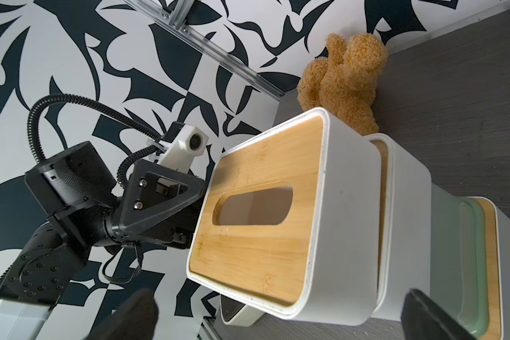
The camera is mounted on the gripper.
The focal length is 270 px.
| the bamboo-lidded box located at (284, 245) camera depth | 16.1 cm. |
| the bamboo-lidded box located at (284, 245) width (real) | 12.0 cm. |
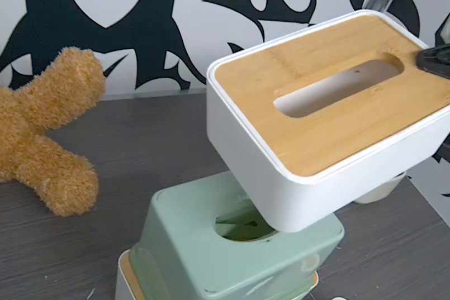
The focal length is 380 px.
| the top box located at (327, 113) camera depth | 25.5 cm. |
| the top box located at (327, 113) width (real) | 16.5 cm. |
